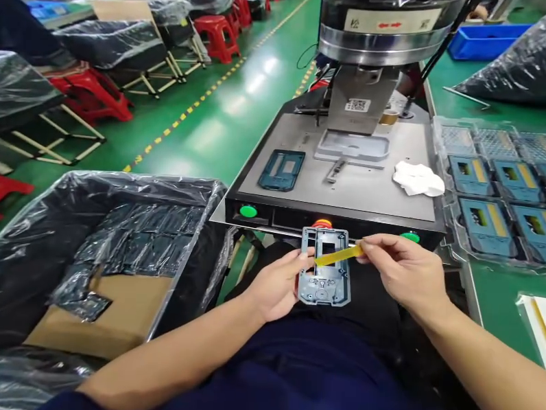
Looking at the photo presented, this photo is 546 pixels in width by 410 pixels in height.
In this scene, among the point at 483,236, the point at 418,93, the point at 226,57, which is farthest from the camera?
the point at 226,57

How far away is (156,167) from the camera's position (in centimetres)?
191.9

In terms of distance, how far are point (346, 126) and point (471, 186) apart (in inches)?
11.75

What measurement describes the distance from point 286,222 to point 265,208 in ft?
0.186

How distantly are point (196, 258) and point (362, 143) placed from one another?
0.517 meters

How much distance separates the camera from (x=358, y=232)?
0.381 metres

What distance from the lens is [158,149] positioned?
187.3 cm

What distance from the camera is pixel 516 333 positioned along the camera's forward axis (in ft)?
0.974

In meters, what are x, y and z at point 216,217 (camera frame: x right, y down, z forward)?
(-0.125, 0.036, 0.491)

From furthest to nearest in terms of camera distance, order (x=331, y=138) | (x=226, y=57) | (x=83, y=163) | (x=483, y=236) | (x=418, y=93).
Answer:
1. (x=226, y=57)
2. (x=83, y=163)
3. (x=418, y=93)
4. (x=331, y=138)
5. (x=483, y=236)

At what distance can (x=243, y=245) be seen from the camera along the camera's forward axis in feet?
3.556

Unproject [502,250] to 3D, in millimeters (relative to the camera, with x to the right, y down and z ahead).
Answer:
(368, 96, 328)

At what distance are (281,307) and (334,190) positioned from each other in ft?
0.891

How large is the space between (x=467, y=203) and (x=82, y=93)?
2939 mm

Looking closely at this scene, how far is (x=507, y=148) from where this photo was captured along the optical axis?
46.9 cm

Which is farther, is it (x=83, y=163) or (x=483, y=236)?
(x=83, y=163)

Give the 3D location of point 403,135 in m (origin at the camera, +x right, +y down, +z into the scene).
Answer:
(0.320, -0.225, 0.498)

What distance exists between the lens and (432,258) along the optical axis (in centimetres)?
23.1

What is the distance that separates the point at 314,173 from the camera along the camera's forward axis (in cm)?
44.7

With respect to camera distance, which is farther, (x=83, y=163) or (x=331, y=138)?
(x=83, y=163)

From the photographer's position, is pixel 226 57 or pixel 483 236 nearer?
pixel 483 236

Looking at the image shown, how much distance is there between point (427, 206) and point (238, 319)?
0.386 metres

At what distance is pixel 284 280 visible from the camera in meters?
0.280
